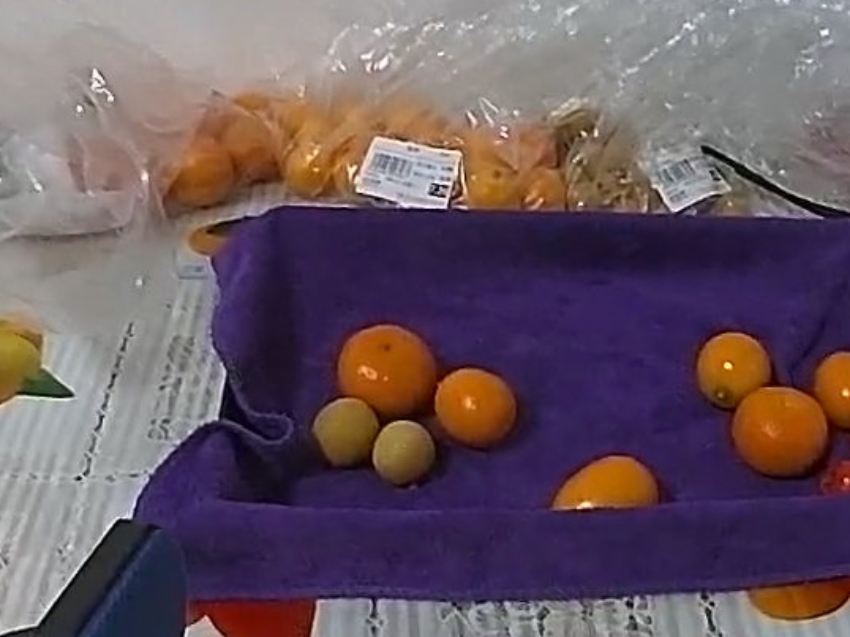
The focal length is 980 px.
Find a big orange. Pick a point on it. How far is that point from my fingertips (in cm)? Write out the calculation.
Where the fingertips would meet: at (538, 520), depth ~ 13.1 cm
Big orange: at (781, 429), depth ~ 39.4 cm
Ahead = object depth - fingertip depth = 39.4 - 13.1 = 26.3 cm
Right of the fingertips ~ 10.1 cm
Down from the fingertips ~ 3.3 cm
Distance = sqrt(ahead**2 + right**2 + down**2) = sqrt(26.3**2 + 10.1**2 + 3.3**2) = 28.4 cm
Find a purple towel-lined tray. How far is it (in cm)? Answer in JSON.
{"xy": [588, 307], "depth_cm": 49.7}
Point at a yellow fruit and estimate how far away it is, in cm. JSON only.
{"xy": [342, 429], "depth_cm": 37.9}
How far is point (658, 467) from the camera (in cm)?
40.3
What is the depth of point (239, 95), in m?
0.607
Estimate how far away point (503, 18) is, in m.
0.600
